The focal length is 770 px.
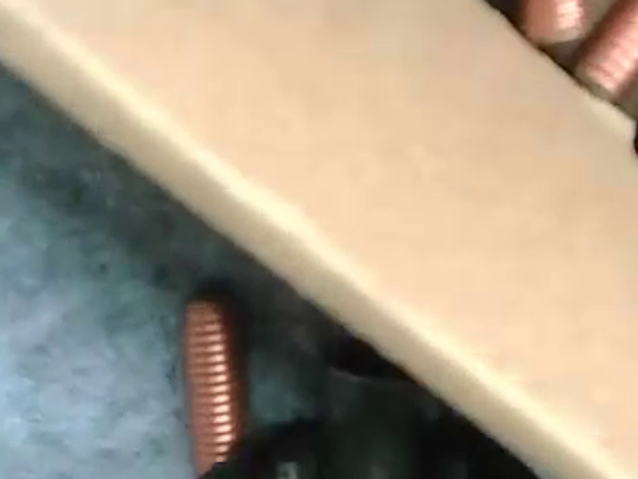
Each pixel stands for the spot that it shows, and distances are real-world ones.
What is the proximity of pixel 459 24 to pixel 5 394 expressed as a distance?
85 millimetres

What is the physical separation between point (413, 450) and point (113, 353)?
0.047 metres

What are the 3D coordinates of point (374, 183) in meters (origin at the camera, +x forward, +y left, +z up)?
(0.063, -0.005, 0.005)

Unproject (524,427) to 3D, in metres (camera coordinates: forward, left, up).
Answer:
(0.059, -0.016, -0.015)

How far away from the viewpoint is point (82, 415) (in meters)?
0.119

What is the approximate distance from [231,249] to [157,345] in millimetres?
19

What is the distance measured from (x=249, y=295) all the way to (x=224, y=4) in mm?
55

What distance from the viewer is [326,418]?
10.6cm

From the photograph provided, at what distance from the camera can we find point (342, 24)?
0.075 meters

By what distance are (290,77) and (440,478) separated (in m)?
0.065

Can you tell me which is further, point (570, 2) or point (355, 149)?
point (570, 2)

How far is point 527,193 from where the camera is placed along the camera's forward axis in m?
0.076

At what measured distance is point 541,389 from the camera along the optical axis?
2.34 inches

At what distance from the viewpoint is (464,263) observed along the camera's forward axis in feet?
0.209

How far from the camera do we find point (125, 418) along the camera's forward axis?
0.390ft

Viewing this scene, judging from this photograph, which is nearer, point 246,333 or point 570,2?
point 570,2

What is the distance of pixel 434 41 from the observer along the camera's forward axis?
83 millimetres

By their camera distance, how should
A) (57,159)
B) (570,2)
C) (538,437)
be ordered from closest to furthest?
(538,437) → (570,2) → (57,159)

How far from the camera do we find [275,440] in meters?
0.113

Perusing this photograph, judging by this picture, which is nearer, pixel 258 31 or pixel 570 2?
pixel 258 31

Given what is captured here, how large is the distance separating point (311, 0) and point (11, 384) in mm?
77

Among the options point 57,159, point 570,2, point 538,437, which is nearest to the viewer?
point 538,437

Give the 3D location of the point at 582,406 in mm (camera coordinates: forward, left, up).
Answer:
(61, -22, -14)
